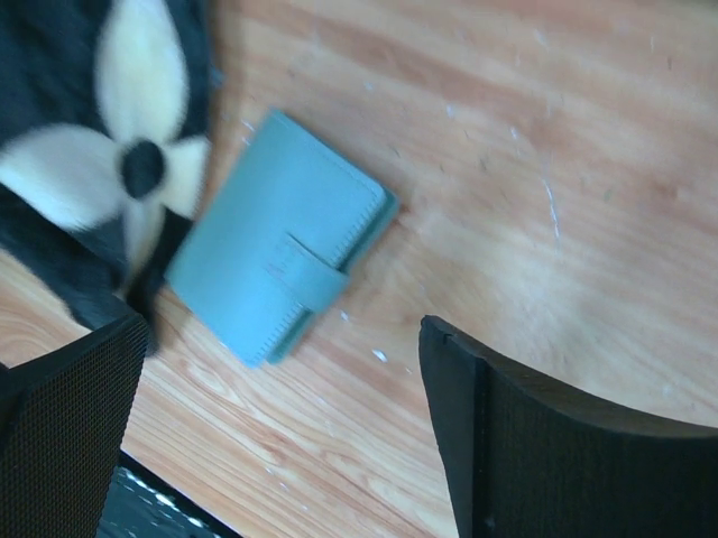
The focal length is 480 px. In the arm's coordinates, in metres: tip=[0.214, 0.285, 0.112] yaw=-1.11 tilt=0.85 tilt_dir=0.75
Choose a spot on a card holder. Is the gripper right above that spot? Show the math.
Card holder: pixel (300, 213)
Going straight down, the gripper lands at: (337, 300)
Error right in the image ≈ -0.016 m
Error up in the image ≈ 0.039 m
Image right, in the arm's axes = (cos(yaw), sin(yaw)) = (cos(-1.11), sin(-1.11)) = (0.445, -0.896)
Image up, in the arm's axes = (-sin(yaw), cos(yaw)) = (0.896, 0.445)
Move = error right × image right + error up × image up = -0.016 × (0.445, -0.896) + 0.039 × (0.896, 0.445) = (0.028, 0.032) m
Goal = tip + move = (0.214, 0.285) + (0.028, 0.032) = (0.242, 0.317) m
Length of the move = √(0.028² + 0.032²) = 0.043 m
Lined up (within 0.02 m)? 0.043 ≥ 0.02, so no
